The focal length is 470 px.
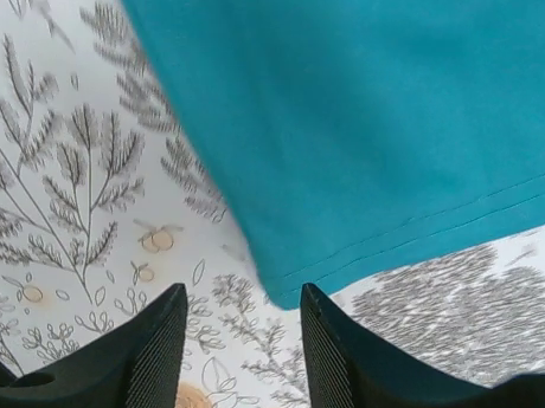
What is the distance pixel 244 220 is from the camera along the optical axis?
186 mm

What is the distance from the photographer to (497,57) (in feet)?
0.512

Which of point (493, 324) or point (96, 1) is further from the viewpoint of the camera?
point (493, 324)

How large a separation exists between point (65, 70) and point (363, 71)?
0.329 ft

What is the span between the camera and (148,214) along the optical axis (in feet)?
0.604

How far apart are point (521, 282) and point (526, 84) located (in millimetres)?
87

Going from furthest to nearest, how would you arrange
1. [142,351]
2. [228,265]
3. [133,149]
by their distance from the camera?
[228,265] → [133,149] → [142,351]

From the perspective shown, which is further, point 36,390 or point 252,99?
point 252,99

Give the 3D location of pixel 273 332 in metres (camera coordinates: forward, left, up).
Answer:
(0.215, 0.000, -0.060)

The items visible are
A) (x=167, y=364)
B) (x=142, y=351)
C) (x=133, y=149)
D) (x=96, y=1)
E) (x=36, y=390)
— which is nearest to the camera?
(x=36, y=390)

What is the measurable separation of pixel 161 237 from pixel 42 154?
0.055 m

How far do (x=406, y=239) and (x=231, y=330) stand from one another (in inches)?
3.51

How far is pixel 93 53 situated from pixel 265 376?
0.545 feet

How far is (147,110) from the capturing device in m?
0.164

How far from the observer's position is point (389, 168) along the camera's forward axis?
176 mm

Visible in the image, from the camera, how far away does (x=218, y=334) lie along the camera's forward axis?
8.48 inches

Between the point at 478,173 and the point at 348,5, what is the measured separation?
7.8cm

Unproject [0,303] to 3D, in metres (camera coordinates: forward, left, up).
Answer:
(0.205, 0.126, -0.046)

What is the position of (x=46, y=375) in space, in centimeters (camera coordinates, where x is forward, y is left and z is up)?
(7.2, 3.7, -2.8)

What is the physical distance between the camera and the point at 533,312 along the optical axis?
211 millimetres

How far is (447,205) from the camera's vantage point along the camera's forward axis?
7.20 inches

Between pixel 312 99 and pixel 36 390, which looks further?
pixel 312 99

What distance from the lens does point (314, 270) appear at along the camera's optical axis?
19.4 cm
